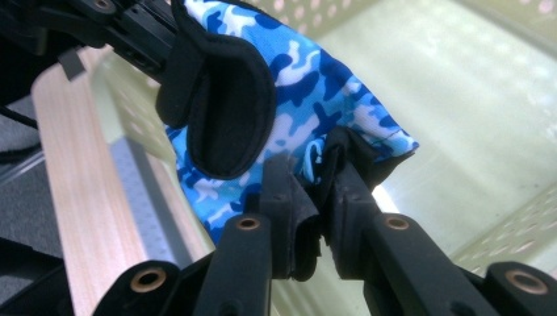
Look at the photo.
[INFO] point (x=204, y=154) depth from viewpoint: 119 mm
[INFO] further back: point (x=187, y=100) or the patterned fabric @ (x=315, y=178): Point (x=187, y=100)
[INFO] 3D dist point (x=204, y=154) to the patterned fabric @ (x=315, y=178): 52 mm
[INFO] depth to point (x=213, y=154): 118 mm
